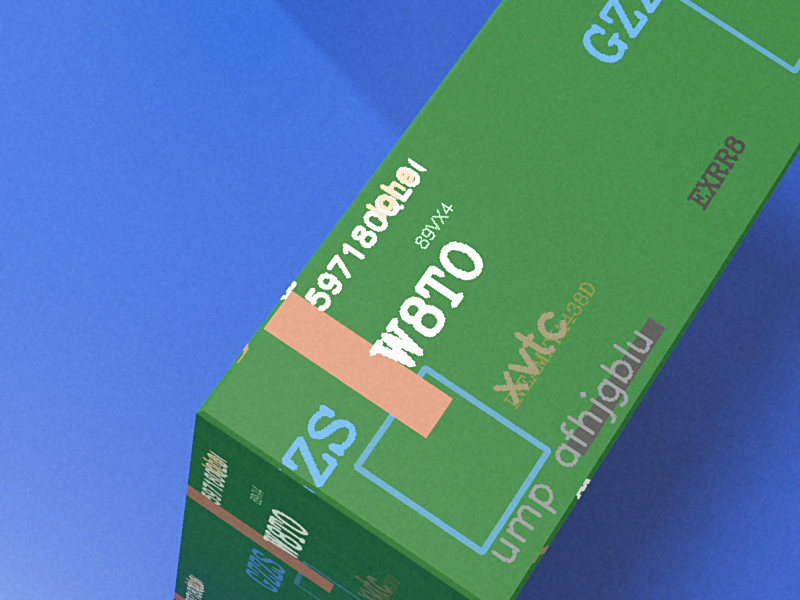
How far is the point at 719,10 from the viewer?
1.092 feet

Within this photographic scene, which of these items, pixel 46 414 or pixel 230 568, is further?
pixel 46 414

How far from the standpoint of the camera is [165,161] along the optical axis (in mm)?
537

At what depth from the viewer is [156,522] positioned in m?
0.500

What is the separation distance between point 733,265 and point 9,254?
0.703 feet

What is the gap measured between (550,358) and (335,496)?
0.044 meters

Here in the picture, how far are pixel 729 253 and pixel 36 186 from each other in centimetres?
26.8

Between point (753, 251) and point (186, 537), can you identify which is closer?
point (186, 537)

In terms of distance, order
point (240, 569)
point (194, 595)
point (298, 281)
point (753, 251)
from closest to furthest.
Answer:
point (298, 281), point (240, 569), point (194, 595), point (753, 251)

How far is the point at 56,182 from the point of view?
1.738ft

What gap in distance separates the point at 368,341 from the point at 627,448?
23.8 centimetres

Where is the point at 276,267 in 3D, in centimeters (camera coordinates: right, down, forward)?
(-3.6, -0.9, 53.0)

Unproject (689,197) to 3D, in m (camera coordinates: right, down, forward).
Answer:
(0.051, -0.018, 0.319)

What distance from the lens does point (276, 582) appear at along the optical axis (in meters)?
0.364

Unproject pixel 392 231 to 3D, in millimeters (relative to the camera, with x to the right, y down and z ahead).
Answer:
(-1, -12, 309)

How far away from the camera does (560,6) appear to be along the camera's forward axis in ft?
1.078

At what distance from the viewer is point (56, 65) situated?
542mm

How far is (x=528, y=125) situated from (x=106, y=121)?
0.245 m

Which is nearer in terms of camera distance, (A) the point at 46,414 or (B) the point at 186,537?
(B) the point at 186,537

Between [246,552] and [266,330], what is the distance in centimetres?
7.3

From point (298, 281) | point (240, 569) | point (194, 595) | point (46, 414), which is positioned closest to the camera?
point (298, 281)

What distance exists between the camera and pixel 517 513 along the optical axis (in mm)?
296

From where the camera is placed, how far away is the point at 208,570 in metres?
0.394
